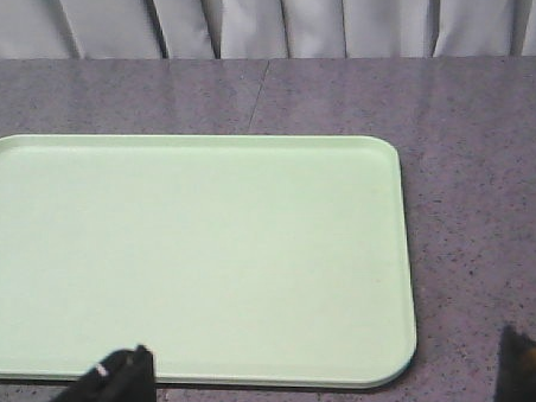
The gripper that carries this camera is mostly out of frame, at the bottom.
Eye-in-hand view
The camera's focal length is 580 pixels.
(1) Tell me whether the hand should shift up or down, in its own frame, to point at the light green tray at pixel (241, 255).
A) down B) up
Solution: A
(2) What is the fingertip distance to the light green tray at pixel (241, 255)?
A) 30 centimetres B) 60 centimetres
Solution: A
